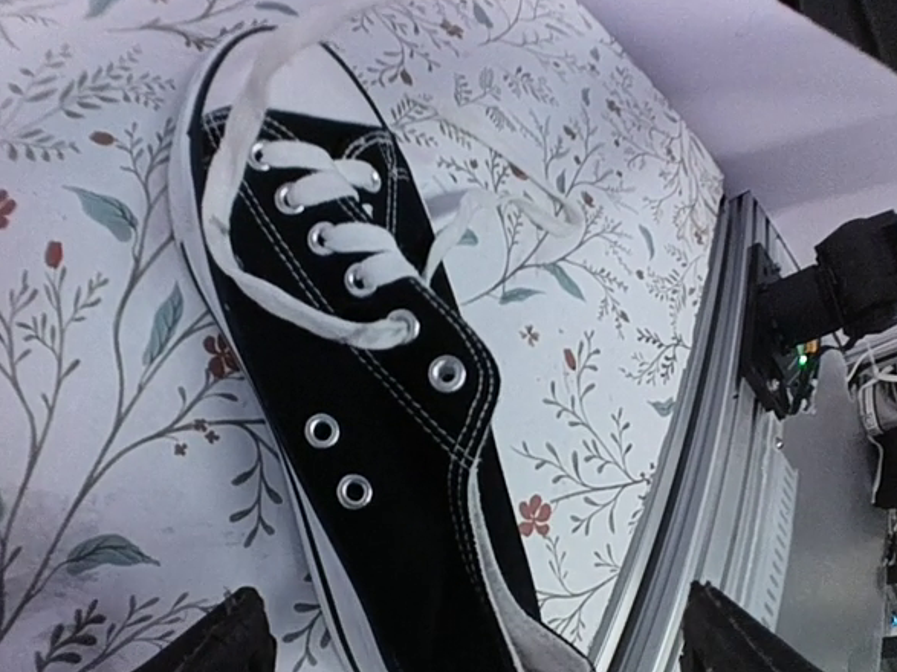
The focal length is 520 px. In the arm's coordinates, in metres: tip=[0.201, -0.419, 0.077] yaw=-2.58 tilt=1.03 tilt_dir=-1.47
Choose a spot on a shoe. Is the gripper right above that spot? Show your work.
Shoe: at (312, 249)
Going straight down, the gripper lands at: (389, 610)
Error right in the picture ≈ -0.034 m
Error up in the picture ≈ 0.093 m
Picture right, in the arm's axes = (cos(yaw), sin(yaw)) = (cos(-2.58), sin(-2.58)) = (-0.846, -0.533)
Picture up, in the arm's axes = (-sin(yaw), cos(yaw)) = (0.533, -0.846)
Move = error right * picture right + error up * picture up = -0.034 * (-0.846, -0.533) + 0.093 * (0.533, -0.846) = (0.078, -0.061) m
Target = tip + move = (0.201, -0.419) + (0.078, -0.061) = (0.279, -0.480) m
Length of the move = sqrt(0.078^2 + (-0.061)^2) = 0.099 m
Lined up (within 0.02 m)? 0.099 >= 0.02, so no
